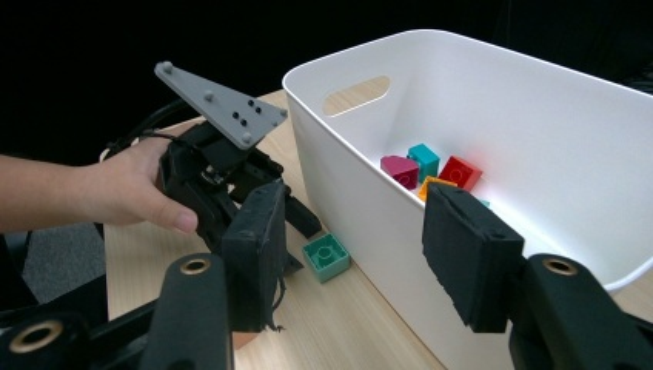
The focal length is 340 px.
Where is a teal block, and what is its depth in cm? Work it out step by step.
Pixel: (325, 253)
Opposite edges: (315, 240), (338, 273)
Size in the image = sqrt((338 - 315)^2 + (273 - 240)^2) = 40 px
Actual size: about 3.6 cm
Distance from the camera = focal length * actual size / size in the image = 340 * 3.6 / 40 = 30.6 cm
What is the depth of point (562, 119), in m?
0.262
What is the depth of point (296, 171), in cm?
41.5
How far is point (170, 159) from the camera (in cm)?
24.4
